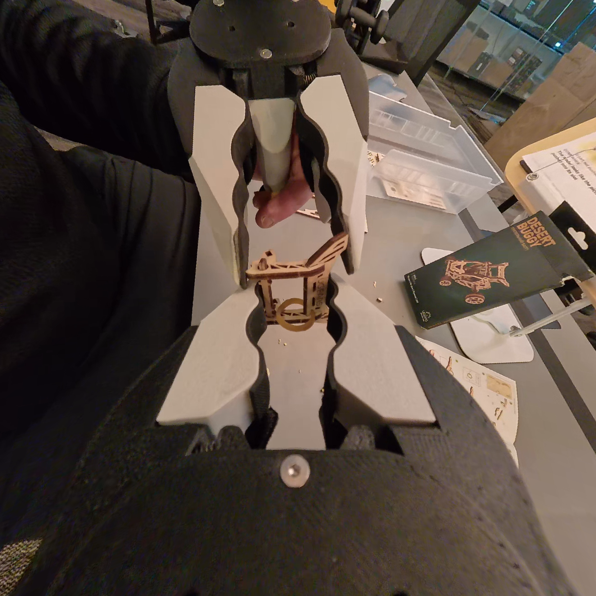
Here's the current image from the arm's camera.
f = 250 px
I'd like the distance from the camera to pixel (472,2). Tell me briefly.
That's 1086mm.

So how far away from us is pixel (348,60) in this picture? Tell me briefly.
I'd estimate 131mm.

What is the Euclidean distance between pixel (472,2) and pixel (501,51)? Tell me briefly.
roughly 4418mm

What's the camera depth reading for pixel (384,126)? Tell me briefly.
Estimated at 594mm.

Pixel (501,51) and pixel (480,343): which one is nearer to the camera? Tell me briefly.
Closer: pixel (480,343)

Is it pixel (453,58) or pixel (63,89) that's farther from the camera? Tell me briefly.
Probably pixel (453,58).

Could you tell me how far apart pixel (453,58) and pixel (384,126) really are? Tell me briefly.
Around 5095mm, point to point.

